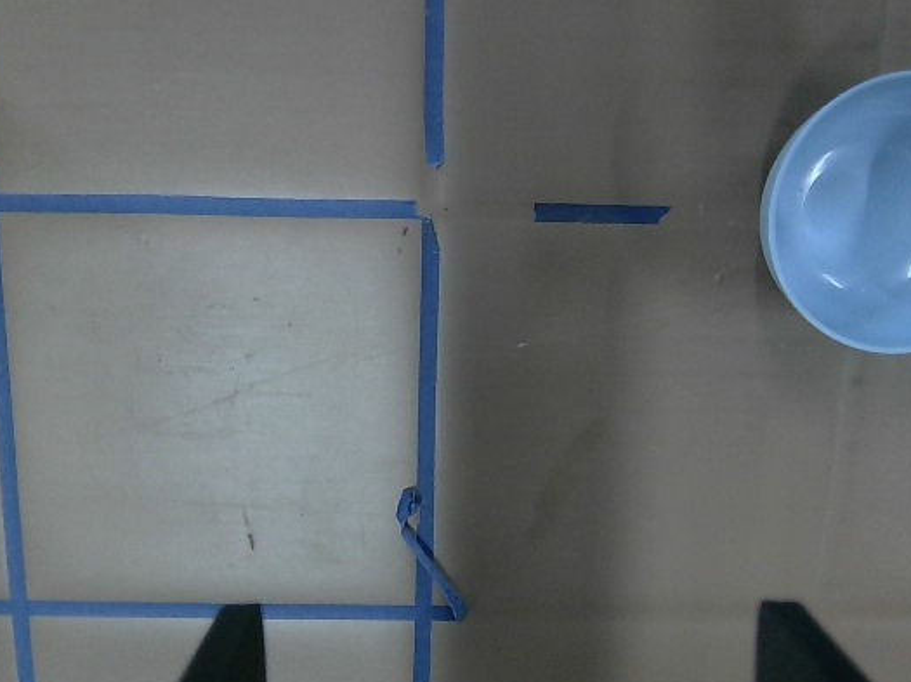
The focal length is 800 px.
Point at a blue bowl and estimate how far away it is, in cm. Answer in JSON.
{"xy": [884, 210], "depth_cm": 43.6}
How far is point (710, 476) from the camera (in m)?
0.468
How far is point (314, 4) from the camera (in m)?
0.417
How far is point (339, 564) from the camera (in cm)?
47.6
